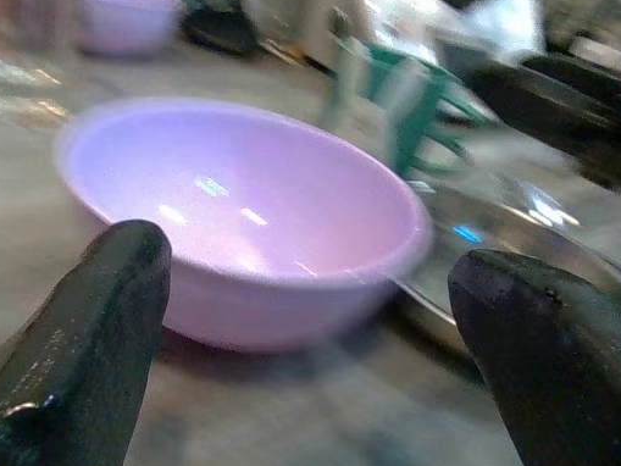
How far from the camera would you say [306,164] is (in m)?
0.25

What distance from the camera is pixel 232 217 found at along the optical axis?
242mm

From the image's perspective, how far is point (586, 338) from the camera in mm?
67

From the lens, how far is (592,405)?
0.216 ft

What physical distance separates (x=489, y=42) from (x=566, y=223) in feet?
1.04

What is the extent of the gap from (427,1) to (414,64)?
1.137 feet

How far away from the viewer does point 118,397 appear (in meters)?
0.07

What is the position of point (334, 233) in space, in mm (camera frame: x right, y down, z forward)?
(11, 0, 233)

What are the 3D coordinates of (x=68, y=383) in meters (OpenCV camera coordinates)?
(-0.028, 0.018, 0.056)

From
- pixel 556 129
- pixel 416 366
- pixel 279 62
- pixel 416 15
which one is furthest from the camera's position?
pixel 279 62

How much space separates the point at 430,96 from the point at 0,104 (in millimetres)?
271

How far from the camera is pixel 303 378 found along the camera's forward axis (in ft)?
0.63

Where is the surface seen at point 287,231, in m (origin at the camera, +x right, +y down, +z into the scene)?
(-0.011, -0.001, 0.241)

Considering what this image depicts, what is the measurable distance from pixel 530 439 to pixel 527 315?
0.066ft

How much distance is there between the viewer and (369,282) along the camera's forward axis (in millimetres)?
158

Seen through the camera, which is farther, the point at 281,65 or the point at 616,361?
the point at 281,65

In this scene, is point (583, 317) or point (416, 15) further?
point (416, 15)

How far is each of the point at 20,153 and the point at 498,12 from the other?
2.005 ft

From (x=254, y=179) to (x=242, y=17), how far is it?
1.428 ft

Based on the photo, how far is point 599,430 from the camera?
2.56 inches

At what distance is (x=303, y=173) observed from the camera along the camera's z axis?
9.69 inches

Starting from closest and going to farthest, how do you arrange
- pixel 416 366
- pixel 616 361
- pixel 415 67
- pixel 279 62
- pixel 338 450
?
pixel 616 361, pixel 338 450, pixel 416 366, pixel 415 67, pixel 279 62
